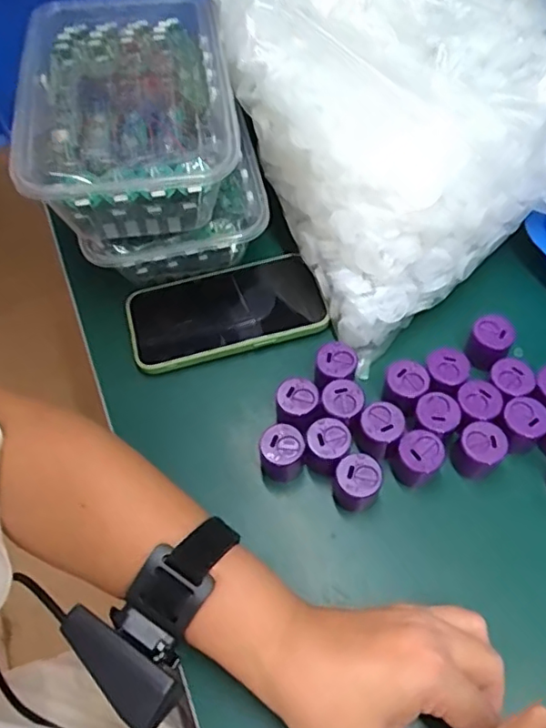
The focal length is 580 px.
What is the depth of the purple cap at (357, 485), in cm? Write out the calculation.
Opposite edges: (358, 452), (358, 511)
Real span ~ 3.8 cm
Span in pixels = 511 - 452 = 59 px
Distance from the camera = focal length * real span / span in pixels = 580 * 3.8 / 59 = 37.4 cm
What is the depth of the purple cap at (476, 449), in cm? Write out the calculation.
Opposite edges: (451, 450), (508, 449)
Real span ~ 3.7 cm
Span in pixels = sqrt((508 - 451)**2 + (450 - 449)**2) = 57 px
Distance from the camera = focal length * real span / span in pixels = 580 * 3.7 / 57 = 37.6 cm
